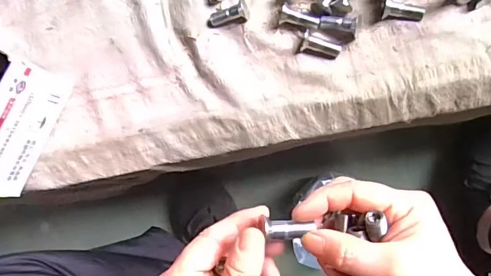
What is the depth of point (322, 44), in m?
0.36
